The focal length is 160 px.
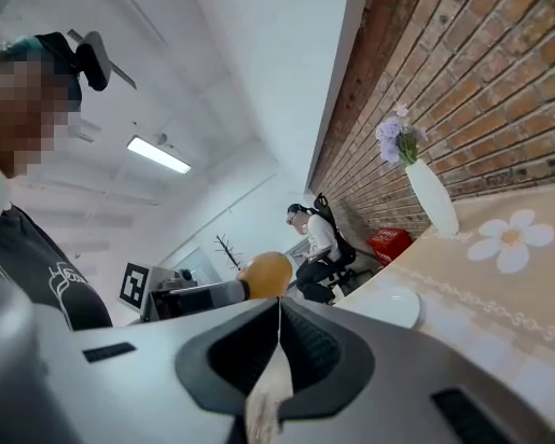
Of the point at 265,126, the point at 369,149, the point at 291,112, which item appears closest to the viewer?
the point at 369,149

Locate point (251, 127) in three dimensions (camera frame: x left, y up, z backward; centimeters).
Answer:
(53.7, 194.8, -305.7)

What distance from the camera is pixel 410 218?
878 mm

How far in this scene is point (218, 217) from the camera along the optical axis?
11.196ft

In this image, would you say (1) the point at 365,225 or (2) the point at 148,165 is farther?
(2) the point at 148,165

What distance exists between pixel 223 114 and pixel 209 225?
88.30 inches

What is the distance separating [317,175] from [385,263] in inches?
54.93

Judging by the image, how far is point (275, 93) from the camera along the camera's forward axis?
112.5 centimetres

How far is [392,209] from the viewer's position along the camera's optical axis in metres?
1.016

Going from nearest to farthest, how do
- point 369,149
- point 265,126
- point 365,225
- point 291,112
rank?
point 369,149, point 291,112, point 365,225, point 265,126

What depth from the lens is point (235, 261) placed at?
3.282m

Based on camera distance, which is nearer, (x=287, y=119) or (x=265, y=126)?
(x=287, y=119)

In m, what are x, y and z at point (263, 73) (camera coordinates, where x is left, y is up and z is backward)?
(0.113, 1.168, -1.013)

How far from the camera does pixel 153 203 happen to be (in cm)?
334.4

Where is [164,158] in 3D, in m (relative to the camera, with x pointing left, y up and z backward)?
(1.666, 0.921, -2.026)

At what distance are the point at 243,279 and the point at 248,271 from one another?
0.012m

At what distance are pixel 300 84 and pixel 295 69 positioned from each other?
0.095 meters

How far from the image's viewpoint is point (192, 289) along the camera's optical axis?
166 mm

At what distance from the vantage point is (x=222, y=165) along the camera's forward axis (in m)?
3.440

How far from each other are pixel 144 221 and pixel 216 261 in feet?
7.561

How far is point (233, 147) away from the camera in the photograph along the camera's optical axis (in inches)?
131.90

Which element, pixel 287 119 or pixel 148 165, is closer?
pixel 287 119

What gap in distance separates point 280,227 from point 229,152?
6.743ft
